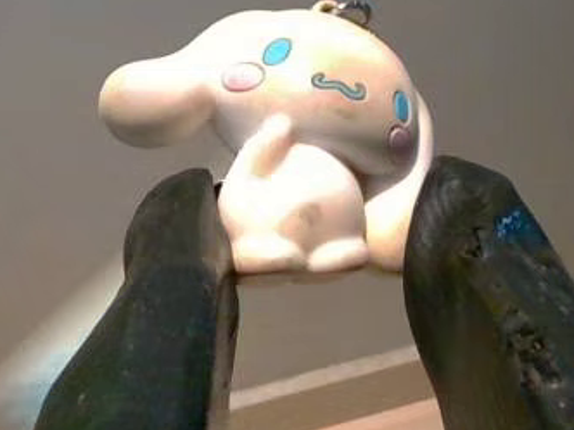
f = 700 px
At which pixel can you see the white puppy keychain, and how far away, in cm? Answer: <277, 139>, 9.3 centimetres
